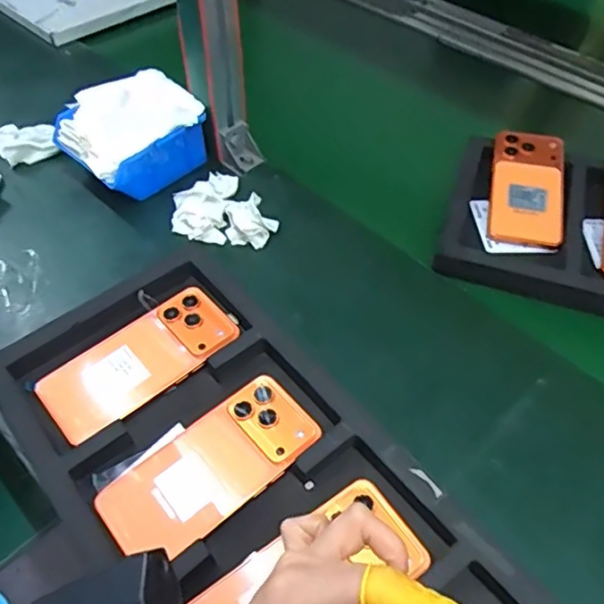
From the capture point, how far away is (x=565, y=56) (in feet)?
2.77

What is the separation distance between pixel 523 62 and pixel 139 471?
2.592 feet

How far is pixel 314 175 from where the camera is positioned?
1696mm

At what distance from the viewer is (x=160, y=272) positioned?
0.55 m

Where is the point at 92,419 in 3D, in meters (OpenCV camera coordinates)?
(-0.167, 0.094, 0.466)

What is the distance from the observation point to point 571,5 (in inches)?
47.90

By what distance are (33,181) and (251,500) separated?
0.47 metres

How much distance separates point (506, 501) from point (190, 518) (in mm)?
233

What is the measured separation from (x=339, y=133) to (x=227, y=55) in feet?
3.36

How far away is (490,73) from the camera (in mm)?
1467

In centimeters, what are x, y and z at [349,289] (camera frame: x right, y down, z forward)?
(4.6, -1.2, 56.2)

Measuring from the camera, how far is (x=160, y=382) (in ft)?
1.58

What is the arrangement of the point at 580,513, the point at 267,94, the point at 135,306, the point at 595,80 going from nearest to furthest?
the point at 580,513, the point at 135,306, the point at 595,80, the point at 267,94

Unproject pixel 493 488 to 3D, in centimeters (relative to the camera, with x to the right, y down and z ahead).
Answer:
(14.5, 14.1, 44.2)

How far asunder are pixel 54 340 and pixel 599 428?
17.96 inches

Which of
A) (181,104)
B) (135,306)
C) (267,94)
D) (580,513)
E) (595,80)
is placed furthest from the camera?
(267,94)

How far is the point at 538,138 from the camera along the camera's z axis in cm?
66.6

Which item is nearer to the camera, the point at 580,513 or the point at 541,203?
the point at 580,513

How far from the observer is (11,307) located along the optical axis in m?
0.55

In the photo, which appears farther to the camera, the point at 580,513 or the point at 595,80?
the point at 595,80

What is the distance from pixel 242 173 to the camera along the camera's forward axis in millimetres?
667

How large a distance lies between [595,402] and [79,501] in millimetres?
412

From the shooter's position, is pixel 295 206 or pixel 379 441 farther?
pixel 295 206
